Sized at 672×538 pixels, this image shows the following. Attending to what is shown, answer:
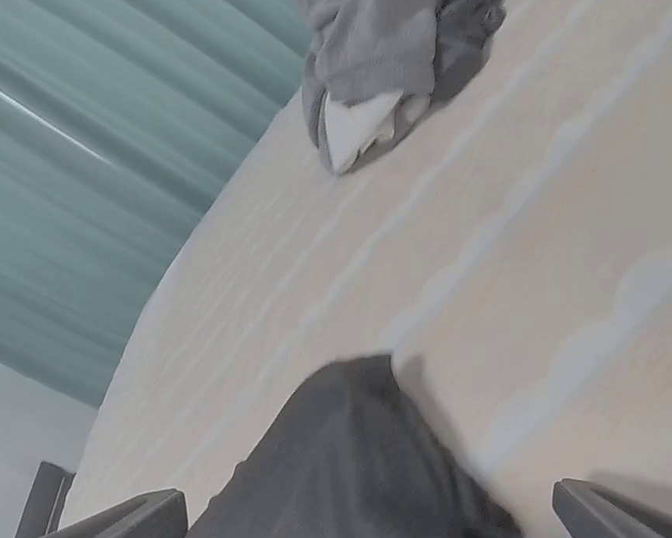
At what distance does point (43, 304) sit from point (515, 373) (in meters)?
2.43

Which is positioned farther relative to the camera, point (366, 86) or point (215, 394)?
point (215, 394)

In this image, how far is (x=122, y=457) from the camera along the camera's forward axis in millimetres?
553

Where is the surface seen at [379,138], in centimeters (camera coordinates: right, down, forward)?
(3.3, -10.0, 30.3)

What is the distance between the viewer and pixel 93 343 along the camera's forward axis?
2082mm

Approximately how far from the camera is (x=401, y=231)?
0.23 metres

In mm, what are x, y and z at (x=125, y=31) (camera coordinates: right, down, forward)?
(-784, -879, 1289)

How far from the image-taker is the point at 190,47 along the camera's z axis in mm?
1357

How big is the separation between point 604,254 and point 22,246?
90.11 inches

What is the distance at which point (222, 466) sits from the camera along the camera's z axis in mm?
261

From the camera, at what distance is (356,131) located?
30.7 cm

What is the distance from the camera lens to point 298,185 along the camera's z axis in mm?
478

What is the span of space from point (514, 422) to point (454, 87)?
9.18 inches

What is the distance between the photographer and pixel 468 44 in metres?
0.26

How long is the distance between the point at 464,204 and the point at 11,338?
2717 mm

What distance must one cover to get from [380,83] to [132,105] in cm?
153.6

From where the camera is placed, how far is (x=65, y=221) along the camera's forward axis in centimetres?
167.9

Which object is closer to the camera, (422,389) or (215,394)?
(422,389)

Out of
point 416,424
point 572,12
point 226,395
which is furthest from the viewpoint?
point 226,395

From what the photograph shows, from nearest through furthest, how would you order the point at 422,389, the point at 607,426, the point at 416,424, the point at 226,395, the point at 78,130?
1. the point at 607,426
2. the point at 416,424
3. the point at 422,389
4. the point at 226,395
5. the point at 78,130

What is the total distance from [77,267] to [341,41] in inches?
79.44

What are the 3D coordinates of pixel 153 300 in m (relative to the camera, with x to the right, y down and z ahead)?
(-0.641, 0.106, 1.352)

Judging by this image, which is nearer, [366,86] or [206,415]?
[366,86]
